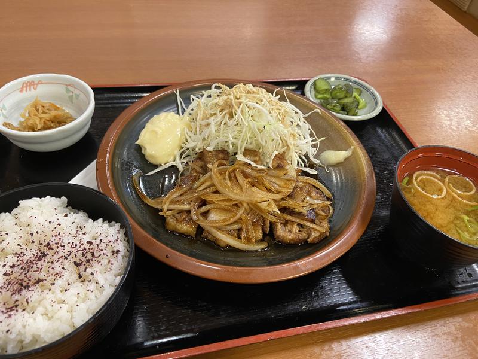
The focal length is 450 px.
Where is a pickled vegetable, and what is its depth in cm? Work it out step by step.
Pixel: (339, 97)
Edge pixels: (313, 87), (365, 107)
Size in the image = sqrt((365 - 313)^2 + (107 - 87)^2) = 56 px
Real size ≈ 6.5 cm
Depth = focal length * real size / size in the image = 450 * 6.5 / 56 = 52.2 cm
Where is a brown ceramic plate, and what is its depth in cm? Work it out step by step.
Pixel: (206, 252)
Edge pixels: (96, 170), (368, 218)
Size in the image = sqrt((368 - 96)^2 + (218 - 170)^2) = 276 px
Real size ≈ 23.9 cm
Depth = focal length * real size / size in the image = 450 * 23.9 / 276 = 39.0 cm
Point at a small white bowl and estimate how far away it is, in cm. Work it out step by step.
Pixel: (355, 83)
Edge pixels: (309, 80), (382, 107)
Size in the image = sqrt((382 - 309)^2 + (107 - 80)^2) = 78 px
Real size ≈ 9.4 cm
Depth = focal length * real size / size in the image = 450 * 9.4 / 78 = 54.2 cm
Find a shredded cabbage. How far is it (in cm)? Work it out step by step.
Pixel: (247, 127)
Edge pixels: (178, 110), (322, 139)
Size in the image = sqrt((322 - 178)^2 + (139 - 110)^2) = 147 px
Real size ≈ 14.8 cm
Depth = focal length * real size / size in the image = 450 * 14.8 / 147 = 45.3 cm
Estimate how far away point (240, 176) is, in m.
0.409
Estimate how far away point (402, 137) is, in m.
0.496
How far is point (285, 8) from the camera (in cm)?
74.0
